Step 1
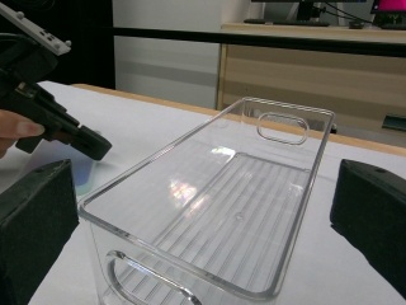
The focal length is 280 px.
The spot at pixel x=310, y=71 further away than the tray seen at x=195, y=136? yes
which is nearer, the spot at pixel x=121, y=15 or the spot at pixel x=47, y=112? spot at pixel x=47, y=112
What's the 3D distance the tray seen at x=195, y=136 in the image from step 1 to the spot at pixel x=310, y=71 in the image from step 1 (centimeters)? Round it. 130
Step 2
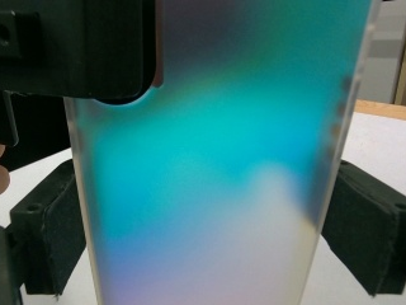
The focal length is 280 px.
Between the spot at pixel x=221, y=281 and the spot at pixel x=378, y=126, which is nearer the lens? spot at pixel x=221, y=281
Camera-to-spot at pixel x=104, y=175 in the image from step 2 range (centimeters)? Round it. 6
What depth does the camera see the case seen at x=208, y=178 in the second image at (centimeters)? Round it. 7
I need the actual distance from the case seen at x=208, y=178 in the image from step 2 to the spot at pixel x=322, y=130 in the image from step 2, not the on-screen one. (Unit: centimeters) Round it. 3
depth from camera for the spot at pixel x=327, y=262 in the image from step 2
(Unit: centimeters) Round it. 22
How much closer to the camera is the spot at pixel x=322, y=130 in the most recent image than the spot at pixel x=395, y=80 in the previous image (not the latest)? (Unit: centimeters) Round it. 116
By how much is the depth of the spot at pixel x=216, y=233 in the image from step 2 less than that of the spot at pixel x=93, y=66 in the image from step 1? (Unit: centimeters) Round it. 147
